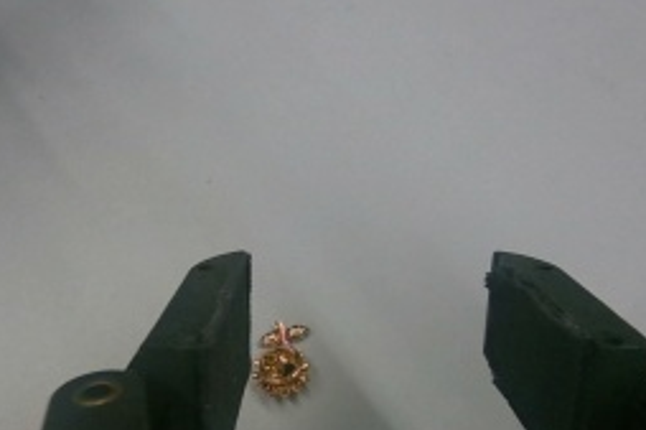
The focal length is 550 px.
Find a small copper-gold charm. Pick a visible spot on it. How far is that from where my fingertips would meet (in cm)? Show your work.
Where the fingertips would meet: pixel (362, 304), depth: about 11.2 cm
Small copper-gold charm: pixel (281, 367), depth: about 14.2 cm
Ahead = object depth - fingertip depth = 14.2 - 11.2 = 3.0 cm
Right of the fingertips: about -1.9 cm
Down from the fingertips: about 1.9 cm
Total distance = sqrt(ahead^2 + right^2 + down^2) = sqrt(3.0^2 + (-1.9)^2 + 1.9^2) = 4.0 cm
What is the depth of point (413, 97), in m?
0.197
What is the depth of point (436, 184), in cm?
17.6
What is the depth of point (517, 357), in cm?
9.2
